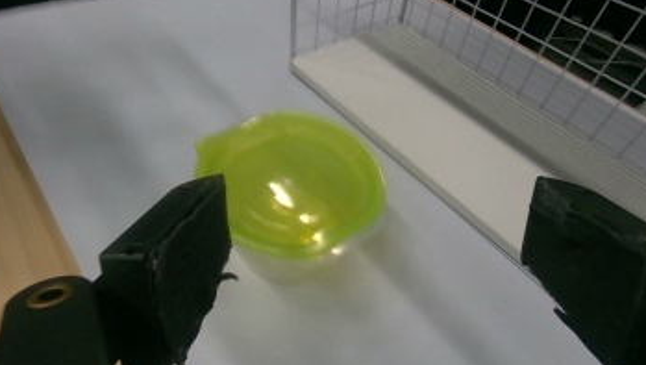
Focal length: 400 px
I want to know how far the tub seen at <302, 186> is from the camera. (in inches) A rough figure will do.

It's 9 in away.

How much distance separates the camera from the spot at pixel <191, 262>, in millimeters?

It's about 75 mm away.

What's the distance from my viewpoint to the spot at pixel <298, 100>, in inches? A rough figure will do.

Depth: 15 in.

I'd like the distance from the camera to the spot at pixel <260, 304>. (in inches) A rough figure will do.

That's 10 in.

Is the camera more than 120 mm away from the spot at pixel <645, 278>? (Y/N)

N

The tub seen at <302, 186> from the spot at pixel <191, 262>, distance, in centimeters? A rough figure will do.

My estimate is 16 cm.

